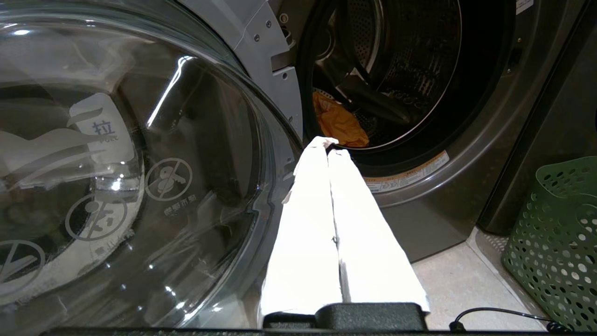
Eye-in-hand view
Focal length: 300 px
Question: the depth at point (576, 86)? Tell me briefly.
Answer: The range from the camera to point (576, 86) is 643 millimeters.

Question: Does point (164, 16) lie farther from the camera than point (225, 76)? Reply YES or NO.
Answer: NO

Question: In this image, is point (561, 203) over 400 millimeters away from the camera? Reply YES or NO.
Answer: YES

